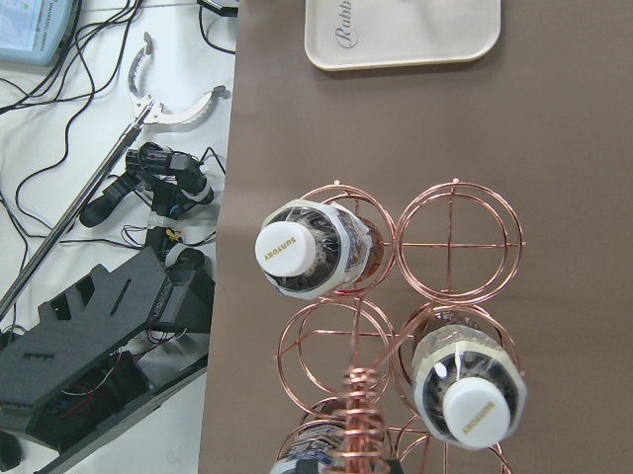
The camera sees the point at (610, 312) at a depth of 18.6 inches.
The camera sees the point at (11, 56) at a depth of 30.5 inches.
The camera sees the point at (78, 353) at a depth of 21.4 inches.
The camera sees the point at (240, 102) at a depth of 22.9 inches.
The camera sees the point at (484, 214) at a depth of 19.9 inches.
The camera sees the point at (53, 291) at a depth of 29.4 inches.
